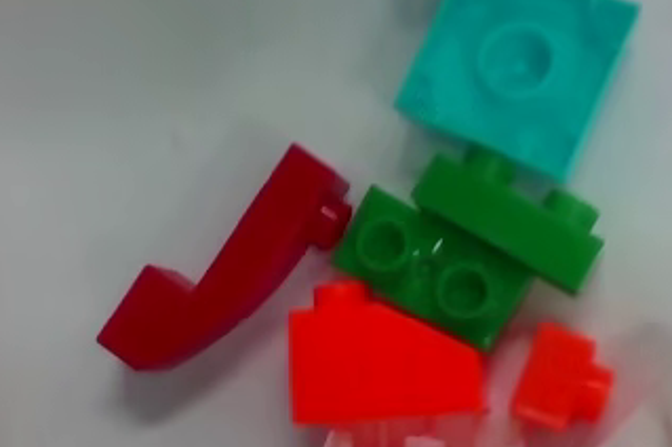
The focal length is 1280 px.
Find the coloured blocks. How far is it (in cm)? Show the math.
Pixel: (489, 201)
Endpoints: (427, 167), (596, 258)
Size in pixels = √((596 − 427)² + (258 − 167)²) = 192 px
Real size ≈ 3.1 cm
Distance from the camera = focal length × real size / size in pixels = 1280 × 3.1 / 192 = 20.7 cm
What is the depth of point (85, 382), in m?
0.232
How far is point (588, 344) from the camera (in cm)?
20.4
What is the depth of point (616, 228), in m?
0.219
